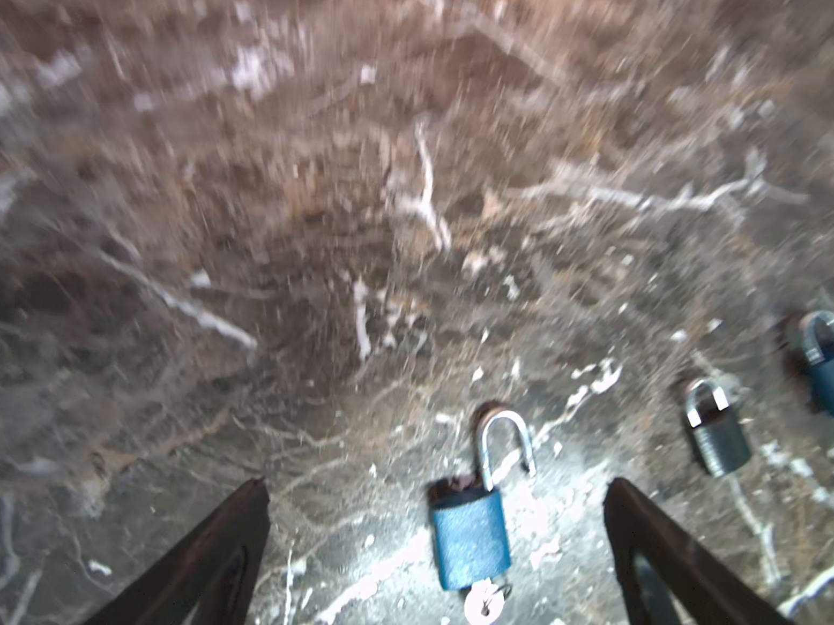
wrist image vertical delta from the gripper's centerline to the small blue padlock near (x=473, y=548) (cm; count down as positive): 9.4
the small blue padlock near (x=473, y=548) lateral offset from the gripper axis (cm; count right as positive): 2.1
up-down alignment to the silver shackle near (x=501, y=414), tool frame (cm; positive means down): 5.5
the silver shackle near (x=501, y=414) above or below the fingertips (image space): above
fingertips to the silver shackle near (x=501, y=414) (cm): 10.9
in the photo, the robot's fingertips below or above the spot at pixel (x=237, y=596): above
